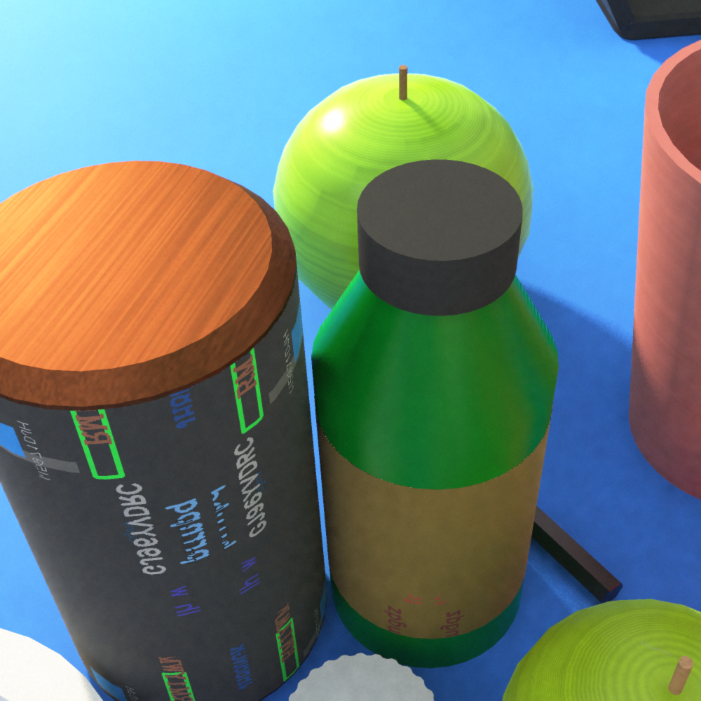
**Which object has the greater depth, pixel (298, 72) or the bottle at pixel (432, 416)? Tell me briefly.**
Pixel (298, 72) is further.

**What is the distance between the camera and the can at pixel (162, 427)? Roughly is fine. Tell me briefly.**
Depth: 17 centimetres.

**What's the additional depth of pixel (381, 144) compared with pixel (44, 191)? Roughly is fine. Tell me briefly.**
Just about 9 centimetres.

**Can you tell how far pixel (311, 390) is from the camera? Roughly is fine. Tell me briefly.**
Around 32 centimetres.

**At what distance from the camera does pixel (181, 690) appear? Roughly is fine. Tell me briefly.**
It's 23 centimetres away.

